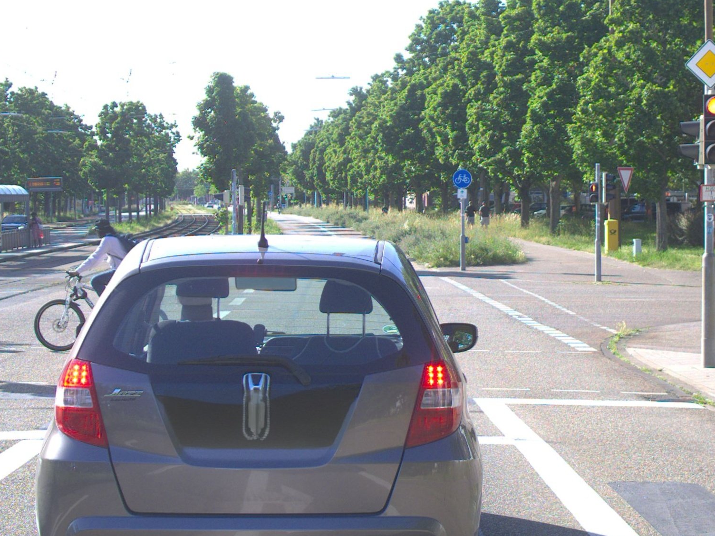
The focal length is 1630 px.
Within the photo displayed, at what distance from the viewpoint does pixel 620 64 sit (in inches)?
2107

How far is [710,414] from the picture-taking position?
14.8 m

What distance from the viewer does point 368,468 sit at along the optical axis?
5707 millimetres

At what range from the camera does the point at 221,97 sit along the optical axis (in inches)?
2230

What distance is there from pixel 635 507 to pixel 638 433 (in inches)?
147

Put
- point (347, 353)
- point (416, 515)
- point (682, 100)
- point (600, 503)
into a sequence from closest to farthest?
point (416, 515) → point (347, 353) → point (600, 503) → point (682, 100)

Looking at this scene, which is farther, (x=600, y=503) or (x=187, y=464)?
(x=600, y=503)

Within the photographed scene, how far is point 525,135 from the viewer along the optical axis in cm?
7934

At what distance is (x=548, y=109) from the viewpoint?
2605 inches

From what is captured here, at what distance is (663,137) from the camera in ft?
176

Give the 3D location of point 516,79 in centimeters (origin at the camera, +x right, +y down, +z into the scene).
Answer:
(733, -870, 7536)

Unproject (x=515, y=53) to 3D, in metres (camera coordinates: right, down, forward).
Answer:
(7.51, -10.18, 77.60)

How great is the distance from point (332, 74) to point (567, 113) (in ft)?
42.0

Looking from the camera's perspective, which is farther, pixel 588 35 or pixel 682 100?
pixel 588 35

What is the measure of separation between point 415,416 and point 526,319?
77.2 ft

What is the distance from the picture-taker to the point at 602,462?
36.8 feet

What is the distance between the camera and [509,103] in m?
75.3

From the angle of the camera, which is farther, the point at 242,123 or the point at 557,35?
the point at 557,35

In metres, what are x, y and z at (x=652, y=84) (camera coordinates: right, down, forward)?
(9.50, -5.87, 52.47)

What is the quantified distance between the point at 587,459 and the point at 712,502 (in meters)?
1.86

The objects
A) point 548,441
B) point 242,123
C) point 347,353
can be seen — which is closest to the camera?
point 347,353

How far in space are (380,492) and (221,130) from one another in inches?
2029

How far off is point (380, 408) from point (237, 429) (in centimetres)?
51
